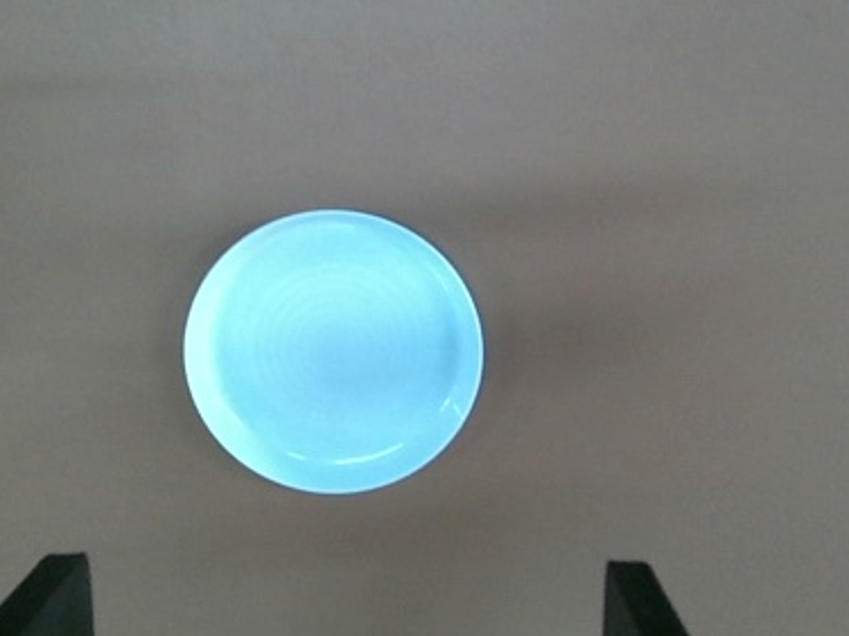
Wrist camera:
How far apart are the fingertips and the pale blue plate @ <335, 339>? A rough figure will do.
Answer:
The gap is 39 cm.
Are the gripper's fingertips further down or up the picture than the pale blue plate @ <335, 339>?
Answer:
In the picture, the gripper's fingertips appear further down.
